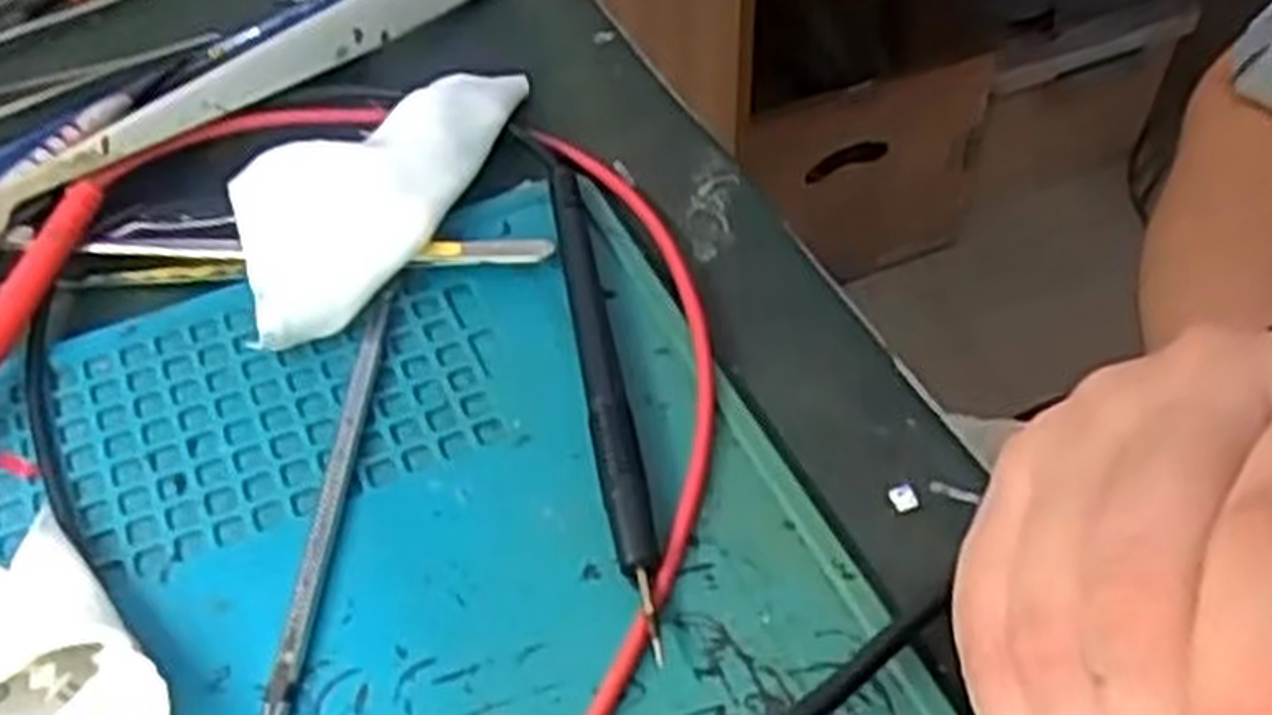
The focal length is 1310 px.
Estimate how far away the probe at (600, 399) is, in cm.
28.7
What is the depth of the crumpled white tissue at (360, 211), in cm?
31.9
